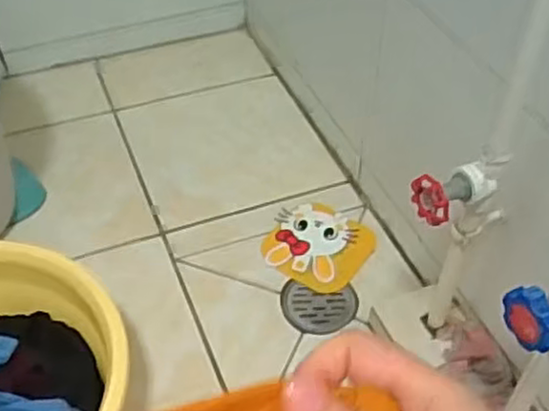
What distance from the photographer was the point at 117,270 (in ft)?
3.192

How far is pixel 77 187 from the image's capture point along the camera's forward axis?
114.2 centimetres

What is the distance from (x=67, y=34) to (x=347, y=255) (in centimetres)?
67.5

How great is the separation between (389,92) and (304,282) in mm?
288

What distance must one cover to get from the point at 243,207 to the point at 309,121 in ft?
0.740

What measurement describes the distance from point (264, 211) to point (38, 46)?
0.541 metres

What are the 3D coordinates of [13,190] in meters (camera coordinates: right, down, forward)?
(-0.388, -0.023, 1.068)

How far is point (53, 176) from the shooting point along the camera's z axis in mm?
1158

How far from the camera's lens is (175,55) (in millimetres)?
1402

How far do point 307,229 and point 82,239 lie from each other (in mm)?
333

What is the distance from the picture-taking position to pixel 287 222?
1087mm

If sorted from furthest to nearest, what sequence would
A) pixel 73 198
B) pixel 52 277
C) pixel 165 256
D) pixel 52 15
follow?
pixel 52 15 > pixel 73 198 > pixel 165 256 > pixel 52 277

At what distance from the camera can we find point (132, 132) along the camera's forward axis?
124.3 cm

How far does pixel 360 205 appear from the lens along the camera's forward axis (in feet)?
3.628

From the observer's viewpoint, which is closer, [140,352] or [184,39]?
[140,352]

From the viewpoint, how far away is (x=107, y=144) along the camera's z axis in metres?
1.217

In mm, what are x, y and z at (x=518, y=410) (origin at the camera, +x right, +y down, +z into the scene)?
(258, 217, 761)

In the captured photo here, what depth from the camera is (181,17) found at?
1.389 m

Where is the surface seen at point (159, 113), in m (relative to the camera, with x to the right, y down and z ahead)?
(-0.206, -0.165, 1.289)

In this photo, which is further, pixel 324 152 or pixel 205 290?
pixel 324 152

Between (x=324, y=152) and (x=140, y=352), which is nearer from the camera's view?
(x=140, y=352)

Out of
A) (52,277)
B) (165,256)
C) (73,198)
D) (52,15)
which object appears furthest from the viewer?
(52,15)

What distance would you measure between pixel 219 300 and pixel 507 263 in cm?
40.8
